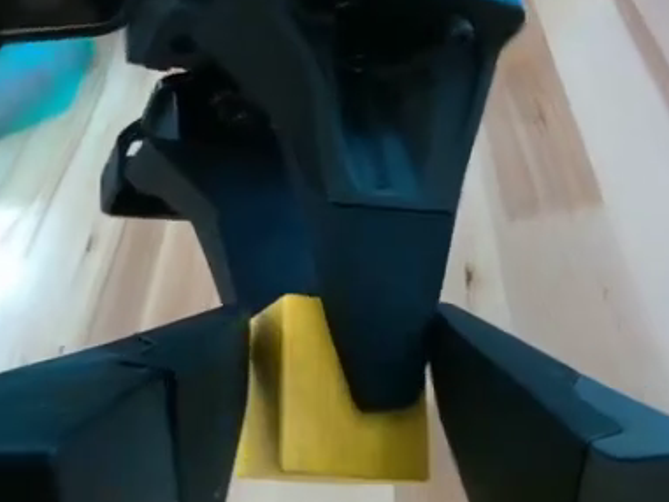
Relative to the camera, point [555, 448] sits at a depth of 67 millimetres.
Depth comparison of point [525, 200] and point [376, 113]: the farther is point [525, 200].
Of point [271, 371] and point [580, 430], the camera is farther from point [271, 371].
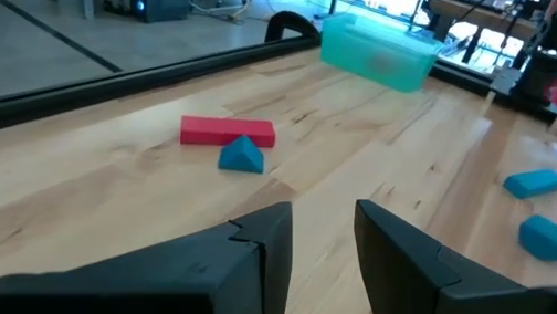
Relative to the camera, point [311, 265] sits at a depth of 249 millimetres.
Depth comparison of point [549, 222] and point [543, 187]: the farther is point [543, 187].
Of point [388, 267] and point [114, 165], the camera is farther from point [114, 165].
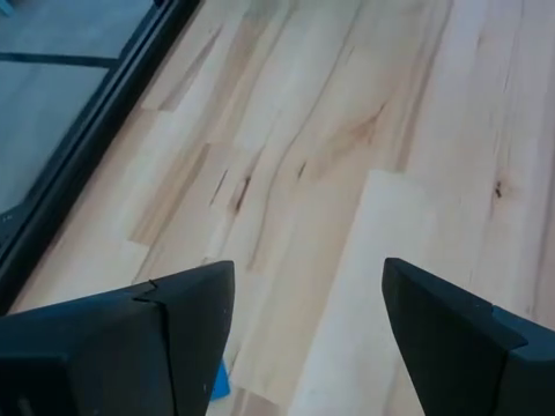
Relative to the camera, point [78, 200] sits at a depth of 311 millimetres.
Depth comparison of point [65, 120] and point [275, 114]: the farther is point [65, 120].
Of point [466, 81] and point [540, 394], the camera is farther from point [466, 81].
